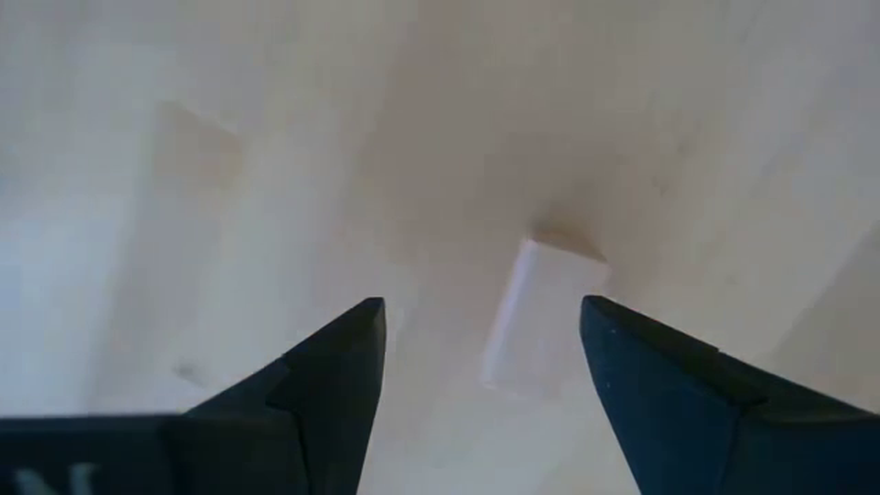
end effector tip to the tan block @ (534, 315) distance (cm): 6.6
